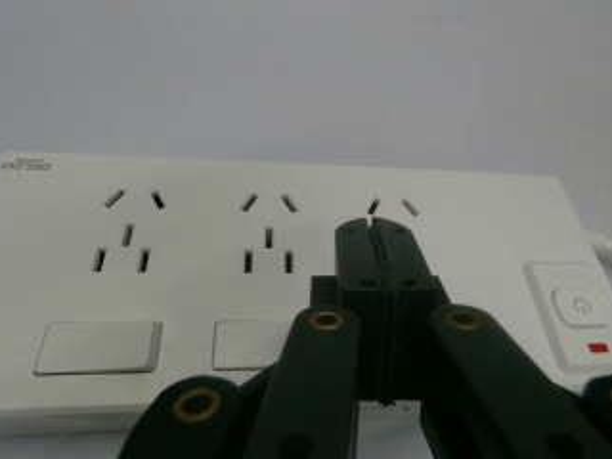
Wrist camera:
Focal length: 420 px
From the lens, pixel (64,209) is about 13.7 centimetres away.
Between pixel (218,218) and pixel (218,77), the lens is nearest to pixel (218,218).
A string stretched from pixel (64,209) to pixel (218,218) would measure 4.9 centimetres.
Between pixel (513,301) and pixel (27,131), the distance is 20.9 centimetres.
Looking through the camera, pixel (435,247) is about 14.2 centimetres away.
